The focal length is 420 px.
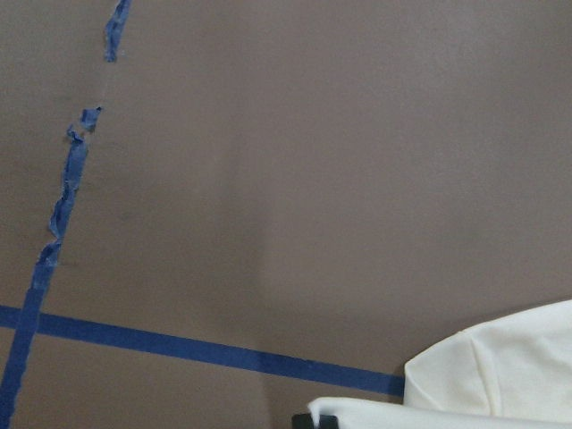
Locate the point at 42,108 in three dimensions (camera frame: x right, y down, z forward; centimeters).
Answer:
(-13.1, -5.8, 22.2)

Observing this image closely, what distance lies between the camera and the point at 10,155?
0.707 feet

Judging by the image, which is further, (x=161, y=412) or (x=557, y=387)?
(x=557, y=387)

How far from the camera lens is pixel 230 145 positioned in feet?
0.75

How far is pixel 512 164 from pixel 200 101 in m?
0.19

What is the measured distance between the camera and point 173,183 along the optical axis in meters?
0.22

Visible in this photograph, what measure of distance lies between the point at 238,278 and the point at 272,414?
69mm

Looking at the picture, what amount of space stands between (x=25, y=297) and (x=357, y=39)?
229mm

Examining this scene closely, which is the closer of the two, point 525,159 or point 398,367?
point 398,367

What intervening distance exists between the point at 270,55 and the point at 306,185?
0.08 m

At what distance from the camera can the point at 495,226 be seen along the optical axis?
9.39 inches

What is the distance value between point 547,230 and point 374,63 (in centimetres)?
14.1

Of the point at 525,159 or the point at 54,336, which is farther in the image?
the point at 525,159

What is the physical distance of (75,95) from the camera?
0.23 m

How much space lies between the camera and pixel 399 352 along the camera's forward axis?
0.22 m

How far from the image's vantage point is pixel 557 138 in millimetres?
254

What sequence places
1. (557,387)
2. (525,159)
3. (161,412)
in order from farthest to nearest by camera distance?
(525,159)
(557,387)
(161,412)

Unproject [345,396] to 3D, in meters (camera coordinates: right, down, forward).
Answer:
(0.030, 0.092, 0.213)

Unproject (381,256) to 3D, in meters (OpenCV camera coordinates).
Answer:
(0.052, 0.021, 0.228)

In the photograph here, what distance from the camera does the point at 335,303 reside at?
0.22 meters

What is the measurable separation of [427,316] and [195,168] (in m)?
0.15

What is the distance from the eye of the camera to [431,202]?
23.7 cm

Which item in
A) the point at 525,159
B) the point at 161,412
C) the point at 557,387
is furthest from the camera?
the point at 525,159
